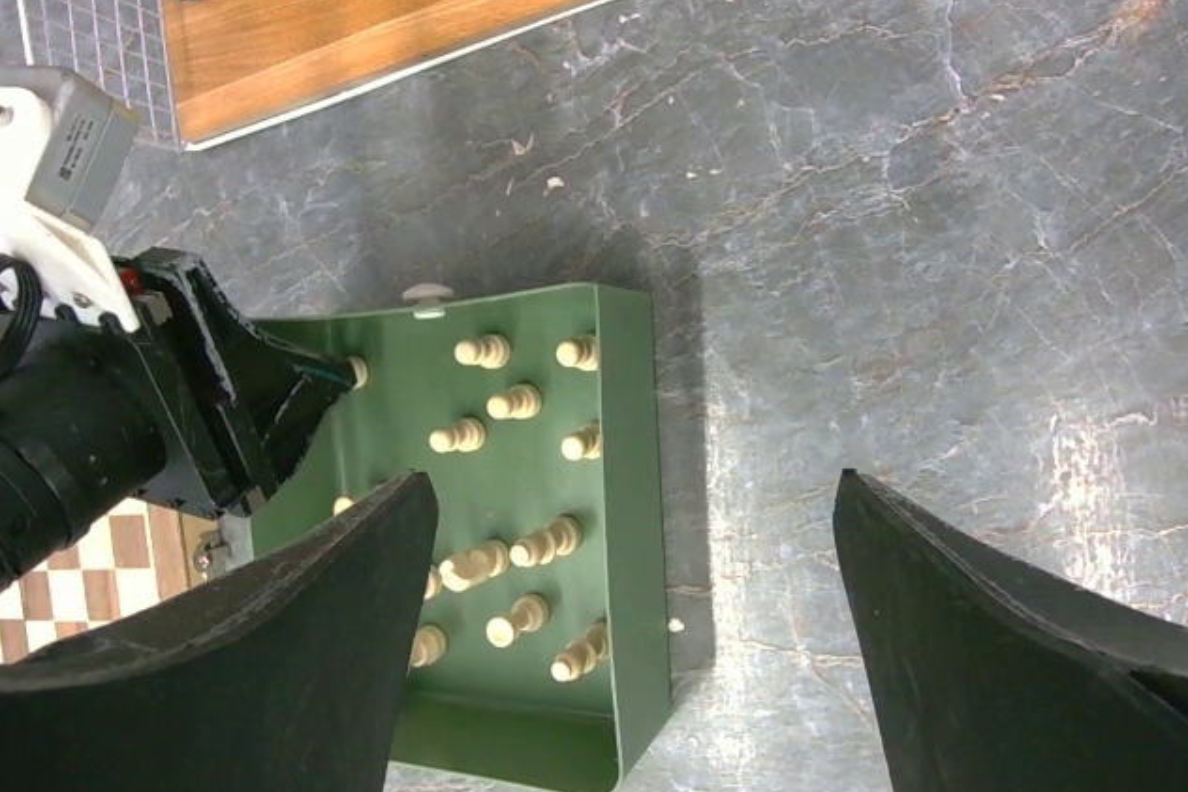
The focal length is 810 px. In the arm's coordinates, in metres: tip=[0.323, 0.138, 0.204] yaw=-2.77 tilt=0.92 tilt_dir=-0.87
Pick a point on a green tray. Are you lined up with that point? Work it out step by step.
Green tray: at (499, 725)
Spot straight below the gripper: (824, 427)
Offset right in the image ≈ -0.146 m
Offset up in the image ≈ -0.137 m
Image right, in the arm's axes = (cos(yaw), sin(yaw)) = (cos(-2.77), sin(-2.77)) = (-0.932, -0.363)
Image up, in the arm's axes = (-sin(yaw), cos(yaw)) = (0.363, -0.932)
Move = offset right × image right + offset up × image up = -0.146 × (-0.932, -0.363) + (-0.137) × (0.363, -0.932) = (0.086, 0.181) m
New position = tip + move = (0.323, 0.138) + (0.086, 0.181) = (0.409, 0.319) m
Length of the move = √(0.086² + 0.181²) = 0.200 m
Lined up (within 0.02 m)? 0.200 ≥ 0.02, so no
